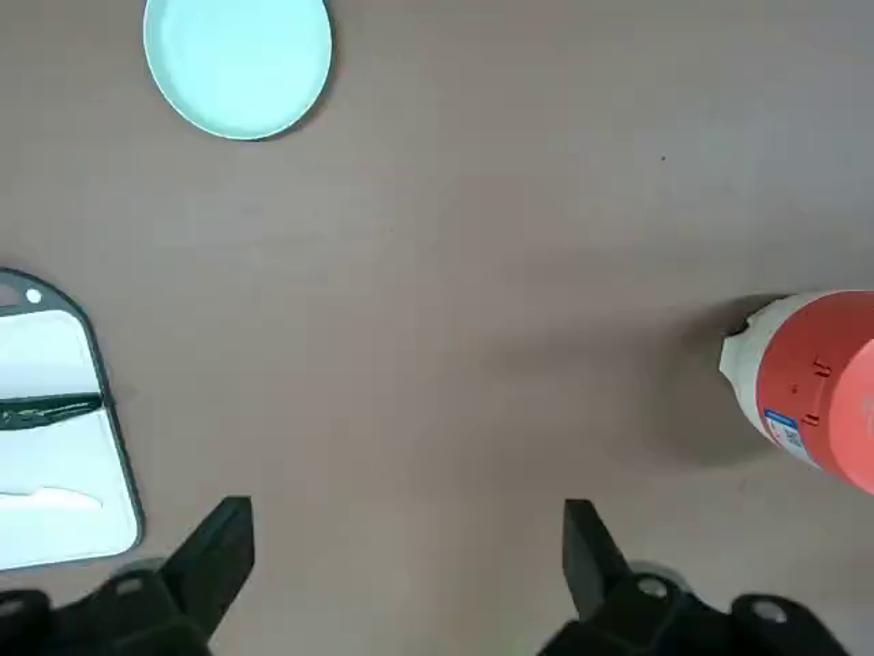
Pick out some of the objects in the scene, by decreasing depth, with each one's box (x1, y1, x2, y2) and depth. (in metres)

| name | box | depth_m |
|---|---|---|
| white knife | [0, 488, 102, 511] | 0.596 |
| white cutting board | [0, 269, 141, 570] | 0.596 |
| light blue plate | [143, 0, 332, 139] | 0.505 |
| red and white container | [720, 291, 874, 493] | 0.456 |

